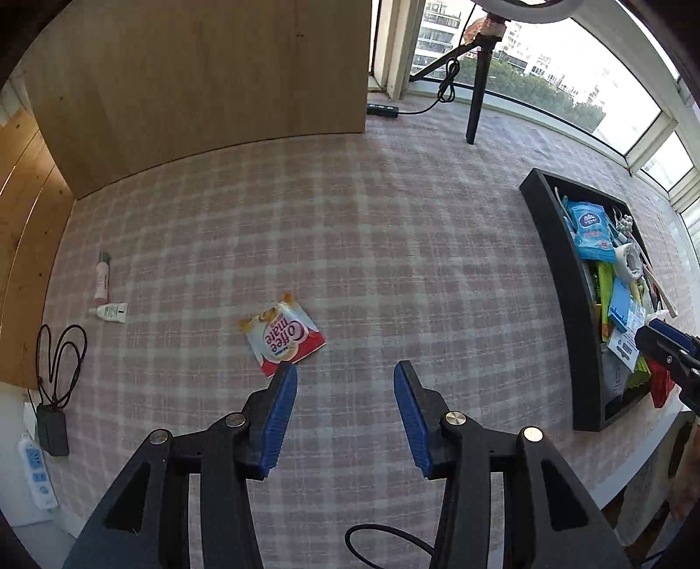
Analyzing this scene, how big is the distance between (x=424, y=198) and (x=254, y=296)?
0.22 meters

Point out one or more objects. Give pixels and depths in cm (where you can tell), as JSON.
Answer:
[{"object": "white power strip", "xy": [37, 473]}, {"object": "black tray", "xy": [565, 298], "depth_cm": 26.1}, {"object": "pink tube", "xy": [101, 280]}, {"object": "wooden board", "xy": [197, 78]}, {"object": "tripod", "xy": [475, 110]}, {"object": "black adapter", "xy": [53, 428]}]

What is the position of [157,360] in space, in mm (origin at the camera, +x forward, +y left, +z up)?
(238, 208, -72)

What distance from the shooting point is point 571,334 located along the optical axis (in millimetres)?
242

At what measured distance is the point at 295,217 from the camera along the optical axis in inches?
11.42

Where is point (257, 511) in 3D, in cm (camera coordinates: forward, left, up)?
(18.7, 8.5, -20.9)

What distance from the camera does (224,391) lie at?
230mm

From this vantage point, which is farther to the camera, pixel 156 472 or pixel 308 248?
pixel 308 248

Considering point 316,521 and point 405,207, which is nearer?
point 316,521

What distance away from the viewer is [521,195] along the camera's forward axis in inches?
12.49

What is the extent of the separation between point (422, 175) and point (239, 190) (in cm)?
23.5

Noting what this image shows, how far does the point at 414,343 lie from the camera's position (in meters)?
0.25

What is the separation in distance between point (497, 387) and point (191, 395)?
1.016 ft

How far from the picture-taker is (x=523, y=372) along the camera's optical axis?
0.23m

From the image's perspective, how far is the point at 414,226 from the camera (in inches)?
11.33

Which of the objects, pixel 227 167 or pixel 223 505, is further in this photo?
pixel 227 167

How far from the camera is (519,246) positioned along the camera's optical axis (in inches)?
11.29

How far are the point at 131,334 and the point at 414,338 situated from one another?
0.32m
